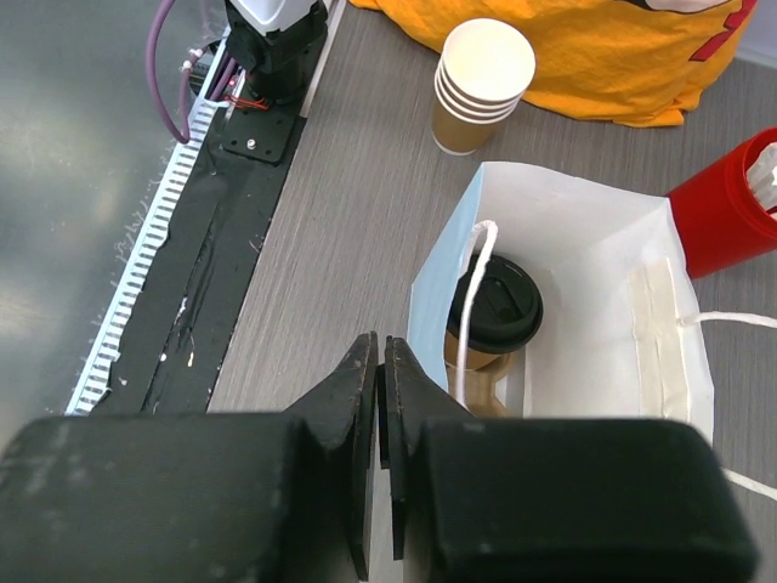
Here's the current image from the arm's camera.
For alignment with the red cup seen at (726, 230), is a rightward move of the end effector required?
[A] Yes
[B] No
A

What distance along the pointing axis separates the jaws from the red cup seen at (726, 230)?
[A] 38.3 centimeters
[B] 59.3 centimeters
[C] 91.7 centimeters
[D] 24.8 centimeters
D

